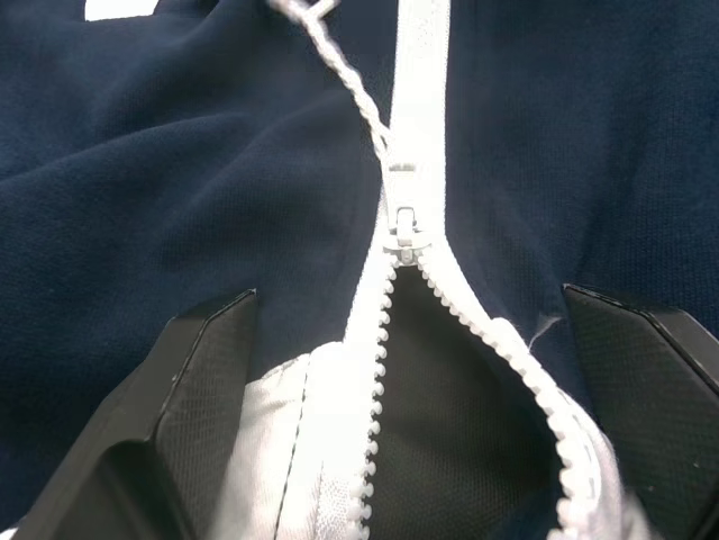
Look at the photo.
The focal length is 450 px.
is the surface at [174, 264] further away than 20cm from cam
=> no
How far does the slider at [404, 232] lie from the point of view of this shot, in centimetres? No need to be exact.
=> 10cm
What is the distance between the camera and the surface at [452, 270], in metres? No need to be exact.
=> 0.09m
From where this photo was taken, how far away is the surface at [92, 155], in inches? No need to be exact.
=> 4in
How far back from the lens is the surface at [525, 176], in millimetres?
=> 107mm
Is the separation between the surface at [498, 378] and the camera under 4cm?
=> no
